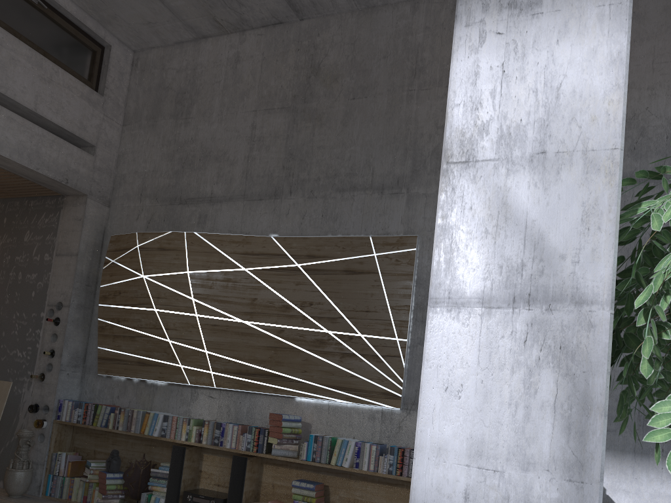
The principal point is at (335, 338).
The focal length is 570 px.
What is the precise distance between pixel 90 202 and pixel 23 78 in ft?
4.31

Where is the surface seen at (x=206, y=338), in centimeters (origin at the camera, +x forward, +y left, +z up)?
(559, 126, -1)

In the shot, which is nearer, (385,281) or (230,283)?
(385,281)

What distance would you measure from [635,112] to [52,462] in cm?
630

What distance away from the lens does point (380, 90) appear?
539 centimetres

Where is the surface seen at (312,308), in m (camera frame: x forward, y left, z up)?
(5.32, 0.22, 0.28)

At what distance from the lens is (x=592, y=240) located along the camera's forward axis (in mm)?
1260

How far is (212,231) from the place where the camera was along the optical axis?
19.5 ft

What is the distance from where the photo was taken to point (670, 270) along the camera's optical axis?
4.53 ft

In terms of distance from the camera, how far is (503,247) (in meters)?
1.34

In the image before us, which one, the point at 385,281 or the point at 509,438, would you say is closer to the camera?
the point at 509,438

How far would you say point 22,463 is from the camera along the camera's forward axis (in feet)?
19.2

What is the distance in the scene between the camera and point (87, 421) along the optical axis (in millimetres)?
5887

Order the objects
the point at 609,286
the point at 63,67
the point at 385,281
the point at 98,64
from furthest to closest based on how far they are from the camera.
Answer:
1. the point at 98,64
2. the point at 63,67
3. the point at 385,281
4. the point at 609,286

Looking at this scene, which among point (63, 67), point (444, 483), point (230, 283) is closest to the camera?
point (444, 483)

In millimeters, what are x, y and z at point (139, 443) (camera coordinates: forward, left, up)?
(5925, 2024, -1090)

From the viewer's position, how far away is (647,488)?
13.4 feet

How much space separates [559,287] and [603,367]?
0.19m

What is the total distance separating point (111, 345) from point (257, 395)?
5.91 feet

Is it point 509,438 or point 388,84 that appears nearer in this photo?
point 509,438

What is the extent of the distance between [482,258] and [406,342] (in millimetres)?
3584

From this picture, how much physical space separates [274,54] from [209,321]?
2.85 metres

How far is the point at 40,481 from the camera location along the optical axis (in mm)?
5977
